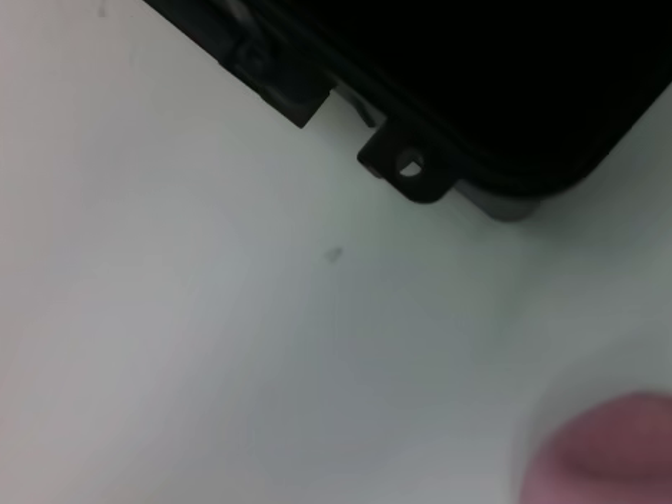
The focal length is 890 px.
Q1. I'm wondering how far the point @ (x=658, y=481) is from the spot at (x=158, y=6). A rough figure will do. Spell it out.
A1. Twenty centimetres.

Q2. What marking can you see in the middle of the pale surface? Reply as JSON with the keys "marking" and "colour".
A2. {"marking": "small smudge", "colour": "grey"}

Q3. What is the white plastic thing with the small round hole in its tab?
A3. The plastic thing with the holed tab is black, not white, and it looks like a case or container.

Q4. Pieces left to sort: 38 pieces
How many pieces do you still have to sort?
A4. 38 pieces

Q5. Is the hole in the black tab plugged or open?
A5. The hole is open, with the pale surface showing through it.

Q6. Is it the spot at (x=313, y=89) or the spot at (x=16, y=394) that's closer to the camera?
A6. The spot at (x=313, y=89).

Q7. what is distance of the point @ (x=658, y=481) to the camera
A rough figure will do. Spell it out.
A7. Twenty-four centimetres.

